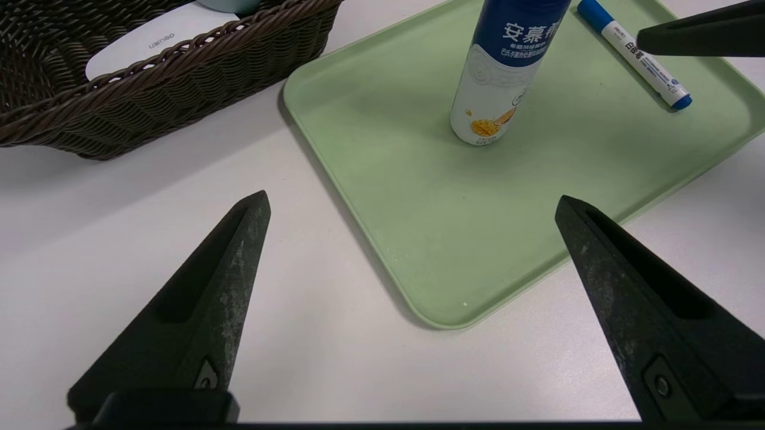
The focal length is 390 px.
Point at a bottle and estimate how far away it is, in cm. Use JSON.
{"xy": [519, 22], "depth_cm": 21.8}
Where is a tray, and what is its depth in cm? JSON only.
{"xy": [452, 200], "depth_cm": 32.2}
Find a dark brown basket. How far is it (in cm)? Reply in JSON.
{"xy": [94, 118], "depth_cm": 26.4}
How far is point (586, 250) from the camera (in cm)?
10.4
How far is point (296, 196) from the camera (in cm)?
32.5
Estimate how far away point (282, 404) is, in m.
0.268
